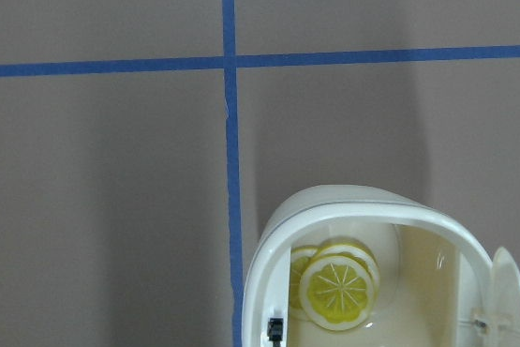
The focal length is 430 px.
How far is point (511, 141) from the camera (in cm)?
35.9
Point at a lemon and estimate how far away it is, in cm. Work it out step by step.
Location: (337, 293)
Edges: (299, 293), (374, 293)
Apparent size = 374 - 299 = 75 px
True size ≈ 5.8 cm
Depth = focal length × true size / apparent size = 430 × 5.8 / 75 = 33.3 cm
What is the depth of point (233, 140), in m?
0.356
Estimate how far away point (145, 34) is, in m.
0.356
